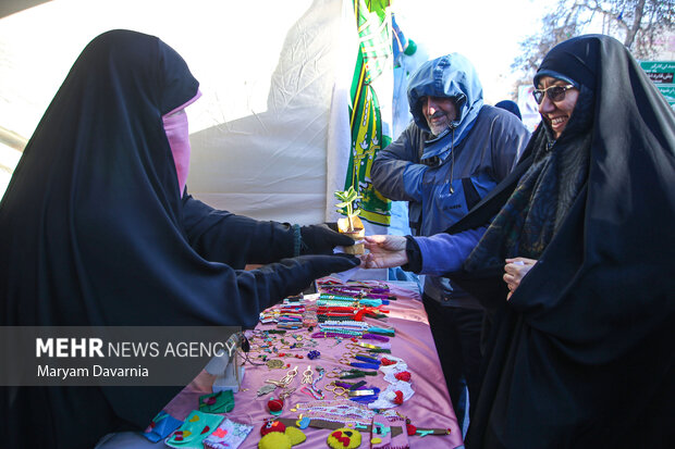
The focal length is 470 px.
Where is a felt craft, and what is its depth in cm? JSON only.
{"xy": [161, 426], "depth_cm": 102.6}
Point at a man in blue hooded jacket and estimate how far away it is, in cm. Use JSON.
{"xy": [450, 190], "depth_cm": 172.9}
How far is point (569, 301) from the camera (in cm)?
107.4
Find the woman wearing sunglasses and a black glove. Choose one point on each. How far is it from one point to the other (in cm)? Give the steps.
Woman wearing sunglasses: pixel (574, 263), depth ≈ 110.6 cm
Black glove: pixel (321, 239), depth ≈ 157.4 cm
Offset across the image ≈ 61.3 cm
Depth offset = 157.4 − 110.6 = 46.8 cm
Straight-line distance = √(offset across the image² + depth offset²) = √(61.3² + 46.8²) = 77.1 cm
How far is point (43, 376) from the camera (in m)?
0.964
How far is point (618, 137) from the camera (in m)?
1.095
